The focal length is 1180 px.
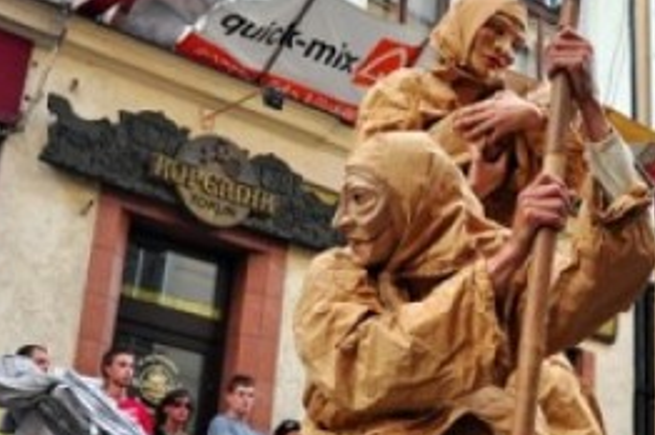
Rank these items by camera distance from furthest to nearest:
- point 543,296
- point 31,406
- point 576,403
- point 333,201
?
point 333,201 → point 31,406 → point 576,403 → point 543,296

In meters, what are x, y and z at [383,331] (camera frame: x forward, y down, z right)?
(2.73, 0.26, 0.13)

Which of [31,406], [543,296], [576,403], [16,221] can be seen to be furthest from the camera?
[16,221]

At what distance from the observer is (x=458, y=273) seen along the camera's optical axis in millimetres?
2798

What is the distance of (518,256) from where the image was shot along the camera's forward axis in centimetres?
276

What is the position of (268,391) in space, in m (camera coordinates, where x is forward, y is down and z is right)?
(8.56, 1.23, -0.40)

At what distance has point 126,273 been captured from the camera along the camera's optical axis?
27.3 feet

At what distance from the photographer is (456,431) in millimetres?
2955

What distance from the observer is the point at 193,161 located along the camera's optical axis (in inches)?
331

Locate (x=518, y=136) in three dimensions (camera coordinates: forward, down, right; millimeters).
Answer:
(3591, -249, 585)

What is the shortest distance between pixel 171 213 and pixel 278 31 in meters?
1.45

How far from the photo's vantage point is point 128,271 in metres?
8.33

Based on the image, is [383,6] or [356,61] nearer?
[356,61]

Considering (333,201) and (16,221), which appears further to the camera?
(333,201)

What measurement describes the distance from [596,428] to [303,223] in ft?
16.4

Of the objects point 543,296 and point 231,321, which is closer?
point 543,296

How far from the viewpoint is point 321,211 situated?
29.6ft

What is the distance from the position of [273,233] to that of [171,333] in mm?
1000

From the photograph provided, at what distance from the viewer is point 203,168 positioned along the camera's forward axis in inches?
334

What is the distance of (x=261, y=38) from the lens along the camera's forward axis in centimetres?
799

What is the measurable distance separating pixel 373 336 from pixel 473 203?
1.97ft

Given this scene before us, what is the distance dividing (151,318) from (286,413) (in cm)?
117

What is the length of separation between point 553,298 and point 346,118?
242 inches
